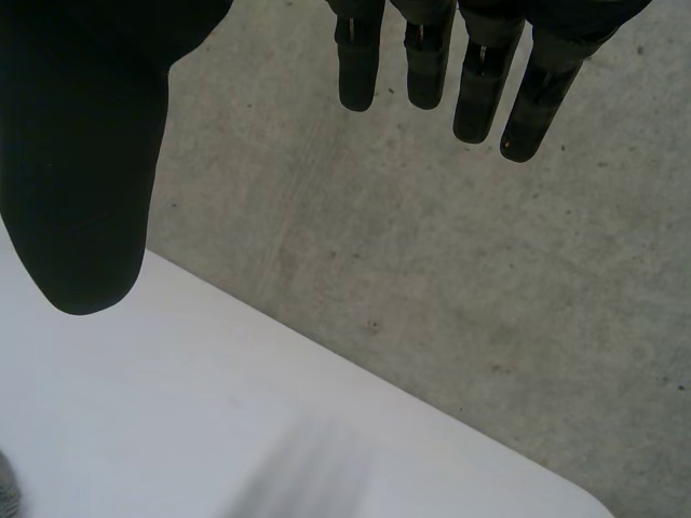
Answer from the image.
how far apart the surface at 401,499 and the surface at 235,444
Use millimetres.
It's about 188 millimetres.
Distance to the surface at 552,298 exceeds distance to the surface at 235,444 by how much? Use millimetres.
Close to 195 millimetres.
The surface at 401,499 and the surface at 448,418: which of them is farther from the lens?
My answer is the surface at 448,418.
